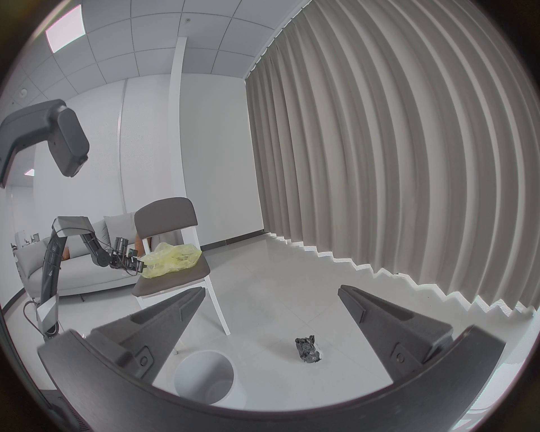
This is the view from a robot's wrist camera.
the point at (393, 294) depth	72.0 centimetres.
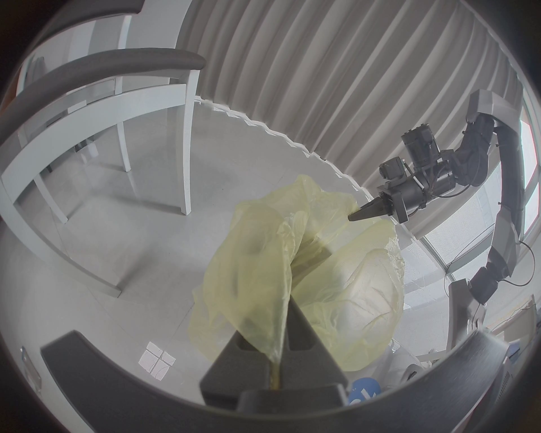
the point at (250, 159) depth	83.2 centimetres.
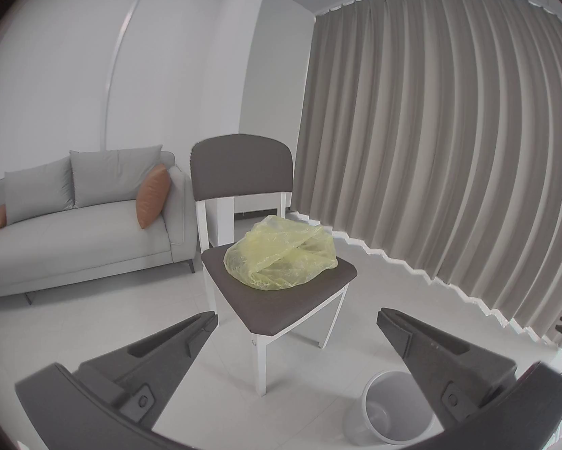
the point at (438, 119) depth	99.9 centimetres.
